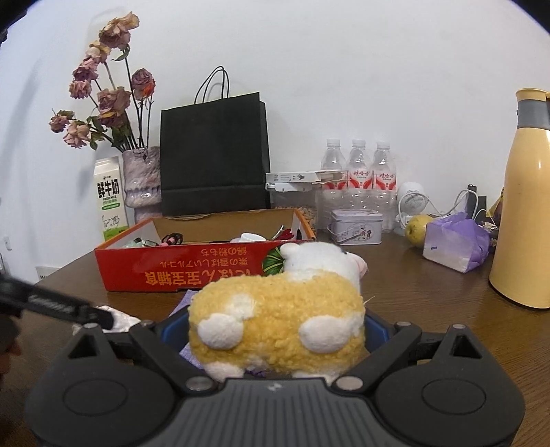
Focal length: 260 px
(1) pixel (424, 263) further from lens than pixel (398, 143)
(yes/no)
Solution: no
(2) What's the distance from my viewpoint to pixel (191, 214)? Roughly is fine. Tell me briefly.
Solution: The camera is separated from pixel (191, 214) by 0.55 m.
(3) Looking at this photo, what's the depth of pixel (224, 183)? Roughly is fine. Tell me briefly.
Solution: Seen from the camera, pixel (224, 183) lies at a depth of 0.53 m.
